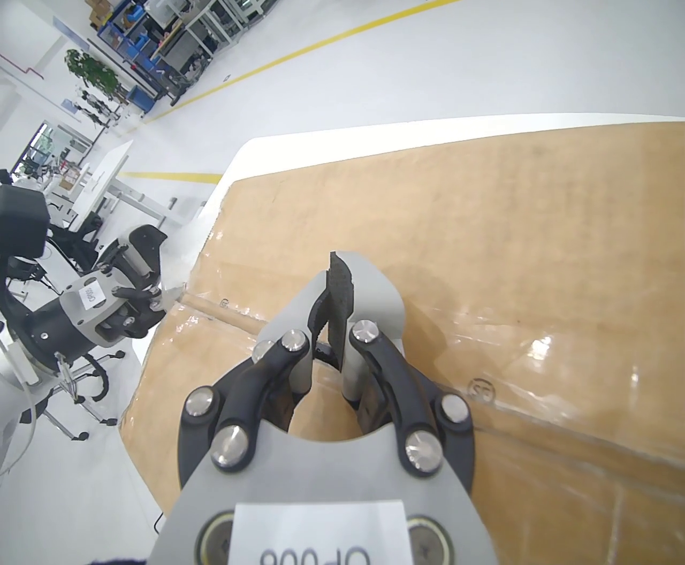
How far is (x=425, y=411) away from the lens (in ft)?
0.209

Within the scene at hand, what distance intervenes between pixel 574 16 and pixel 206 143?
9.151 ft

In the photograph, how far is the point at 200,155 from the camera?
246.3 centimetres

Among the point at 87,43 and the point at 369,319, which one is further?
the point at 87,43

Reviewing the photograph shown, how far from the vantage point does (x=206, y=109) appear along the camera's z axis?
2.951 meters

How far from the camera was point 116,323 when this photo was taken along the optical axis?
21.3 centimetres

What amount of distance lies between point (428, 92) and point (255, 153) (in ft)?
3.559

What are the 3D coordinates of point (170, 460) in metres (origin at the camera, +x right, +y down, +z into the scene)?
(-0.101, 0.118, 0.151)

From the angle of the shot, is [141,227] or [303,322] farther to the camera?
[141,227]

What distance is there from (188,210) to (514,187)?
244.8 cm

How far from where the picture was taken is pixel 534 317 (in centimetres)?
8.9

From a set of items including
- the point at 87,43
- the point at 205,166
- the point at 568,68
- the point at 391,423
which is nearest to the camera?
the point at 391,423

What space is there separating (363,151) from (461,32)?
1520 millimetres

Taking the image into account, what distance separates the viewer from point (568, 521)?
0.063 metres

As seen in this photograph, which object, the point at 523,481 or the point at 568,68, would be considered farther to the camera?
the point at 568,68

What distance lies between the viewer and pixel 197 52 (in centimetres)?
372.4

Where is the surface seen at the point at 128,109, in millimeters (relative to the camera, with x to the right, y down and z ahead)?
(-3683, -2864, 4356)

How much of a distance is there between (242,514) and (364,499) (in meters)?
0.023

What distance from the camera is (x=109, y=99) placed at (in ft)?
13.665

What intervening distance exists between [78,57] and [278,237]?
245.94 inches

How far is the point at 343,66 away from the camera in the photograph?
1739 mm

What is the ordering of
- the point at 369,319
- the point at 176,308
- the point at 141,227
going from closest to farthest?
the point at 369,319
the point at 176,308
the point at 141,227

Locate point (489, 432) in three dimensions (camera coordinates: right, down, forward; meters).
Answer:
(0.054, 0.057, 0.085)
